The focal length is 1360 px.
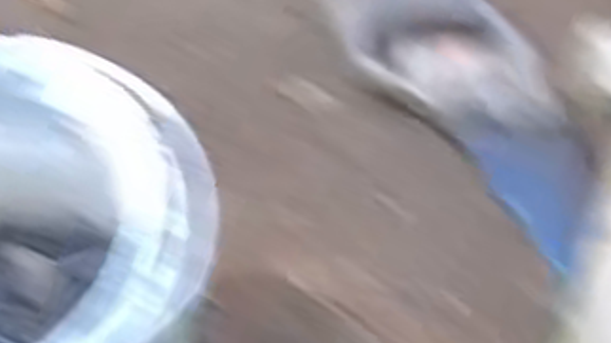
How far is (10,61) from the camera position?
0.62 meters

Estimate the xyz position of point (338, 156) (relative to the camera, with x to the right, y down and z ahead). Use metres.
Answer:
(0.019, -0.009, 0.779)

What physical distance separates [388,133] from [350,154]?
29 millimetres

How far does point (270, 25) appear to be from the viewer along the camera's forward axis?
84.9cm

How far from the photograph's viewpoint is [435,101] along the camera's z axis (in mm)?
807

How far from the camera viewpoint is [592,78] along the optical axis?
740mm

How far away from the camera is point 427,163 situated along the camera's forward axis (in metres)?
0.79

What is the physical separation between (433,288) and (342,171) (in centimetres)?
8.6

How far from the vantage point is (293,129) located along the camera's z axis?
0.79 m

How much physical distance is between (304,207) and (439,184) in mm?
81

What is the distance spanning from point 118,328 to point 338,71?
32.0 cm

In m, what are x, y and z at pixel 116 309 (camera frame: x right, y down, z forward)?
(-0.076, 0.056, 0.541)

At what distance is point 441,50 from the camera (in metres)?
0.82

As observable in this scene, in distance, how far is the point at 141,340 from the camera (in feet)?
1.73

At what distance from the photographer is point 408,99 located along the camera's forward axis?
0.81 metres

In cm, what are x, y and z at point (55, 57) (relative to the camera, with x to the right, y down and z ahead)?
(-11.5, -5.2, 61.9)

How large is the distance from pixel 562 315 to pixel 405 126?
6.04 inches

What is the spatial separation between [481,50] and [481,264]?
0.14 meters
